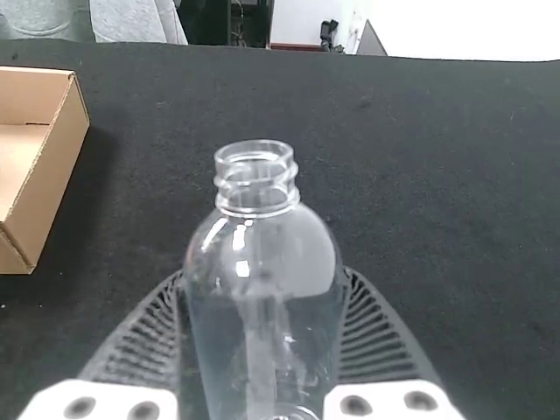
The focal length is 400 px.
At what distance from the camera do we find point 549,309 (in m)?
0.259

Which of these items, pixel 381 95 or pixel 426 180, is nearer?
pixel 426 180

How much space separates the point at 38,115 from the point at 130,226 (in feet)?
0.458

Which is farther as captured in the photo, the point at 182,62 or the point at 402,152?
the point at 182,62

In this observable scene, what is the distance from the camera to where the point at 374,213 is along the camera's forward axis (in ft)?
0.987

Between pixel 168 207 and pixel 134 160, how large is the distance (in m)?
0.060

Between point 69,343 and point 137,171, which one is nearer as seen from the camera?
point 69,343

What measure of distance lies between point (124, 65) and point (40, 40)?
107 mm

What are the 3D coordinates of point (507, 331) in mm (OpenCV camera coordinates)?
(145, 78, 248)

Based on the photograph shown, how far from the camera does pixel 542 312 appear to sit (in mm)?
257

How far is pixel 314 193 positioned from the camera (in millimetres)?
310

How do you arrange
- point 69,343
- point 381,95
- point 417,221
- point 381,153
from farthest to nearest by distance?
point 381,95 > point 381,153 > point 417,221 > point 69,343

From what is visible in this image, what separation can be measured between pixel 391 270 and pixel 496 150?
0.174m

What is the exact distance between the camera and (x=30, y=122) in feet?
1.099

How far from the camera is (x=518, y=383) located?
228 mm

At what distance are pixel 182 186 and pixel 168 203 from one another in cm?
1.9

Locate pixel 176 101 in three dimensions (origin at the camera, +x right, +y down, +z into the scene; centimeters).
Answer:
(-9.3, -9.8, 37.4)

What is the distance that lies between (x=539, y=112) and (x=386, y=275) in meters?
0.270

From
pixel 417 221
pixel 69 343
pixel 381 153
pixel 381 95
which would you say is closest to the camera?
pixel 69 343

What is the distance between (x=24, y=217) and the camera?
0.234m

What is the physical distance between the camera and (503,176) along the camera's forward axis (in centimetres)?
33.6

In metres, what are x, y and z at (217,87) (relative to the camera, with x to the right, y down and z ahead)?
(-0.057, -0.117, 0.392)

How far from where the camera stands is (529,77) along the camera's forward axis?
1.443 feet
